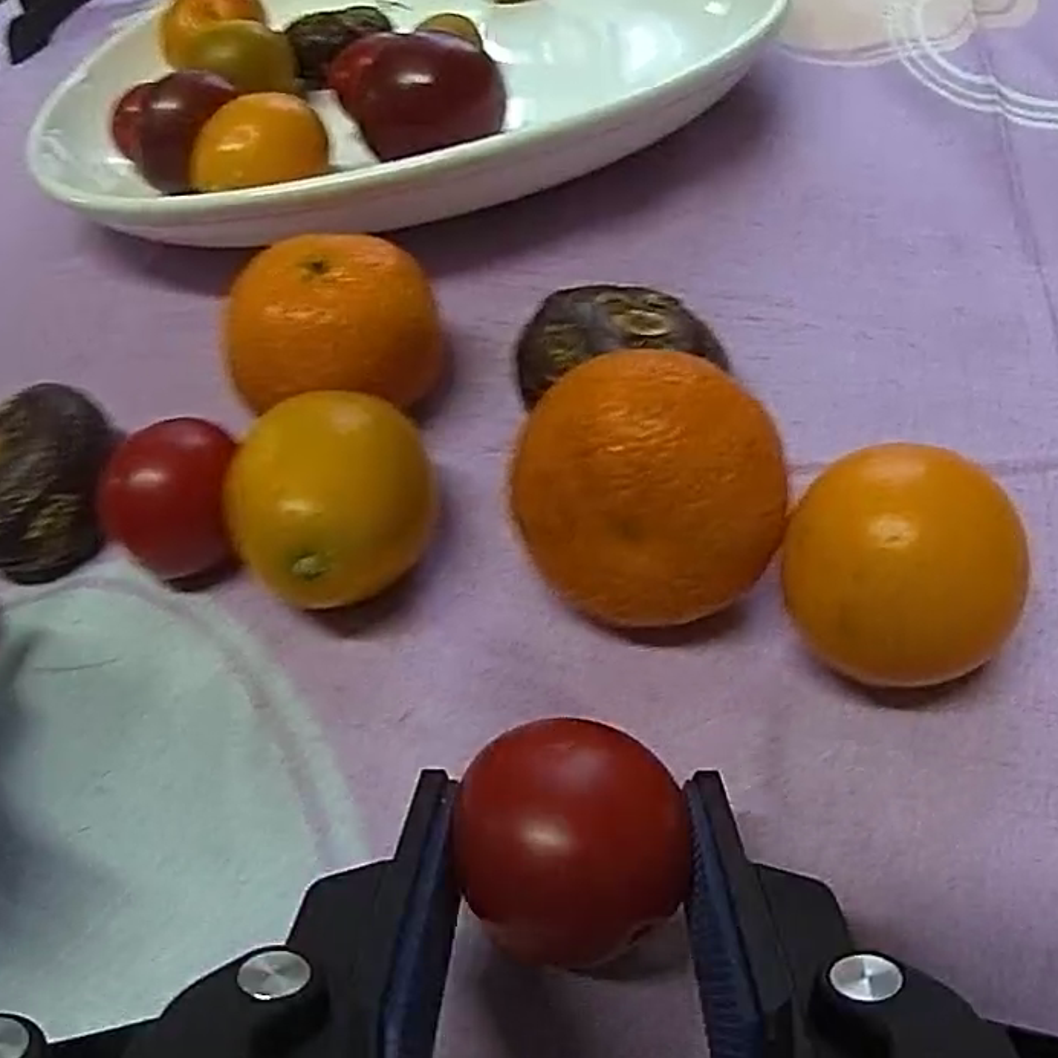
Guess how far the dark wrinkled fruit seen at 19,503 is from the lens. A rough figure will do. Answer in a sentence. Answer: Measured from the camera, the dark wrinkled fruit seen at 19,503 is 17 cm away.
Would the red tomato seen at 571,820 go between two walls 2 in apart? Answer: Yes
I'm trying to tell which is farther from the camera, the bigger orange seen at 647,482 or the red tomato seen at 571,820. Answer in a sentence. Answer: Of the bigger orange seen at 647,482 and the red tomato seen at 571,820, the one with the larger depth is the bigger orange.
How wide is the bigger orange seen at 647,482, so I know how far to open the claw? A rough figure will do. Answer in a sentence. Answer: The bigger orange seen at 647,482 has a width of 4 cm.
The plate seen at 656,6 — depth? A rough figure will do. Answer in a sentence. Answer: The camera sees the plate seen at 656,6 at a depth of 30 cm.
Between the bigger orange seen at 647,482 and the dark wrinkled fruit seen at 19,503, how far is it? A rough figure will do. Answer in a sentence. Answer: The estimated distance from the bigger orange seen at 647,482 to the dark wrinkled fruit seen at 19,503 is 13 cm.
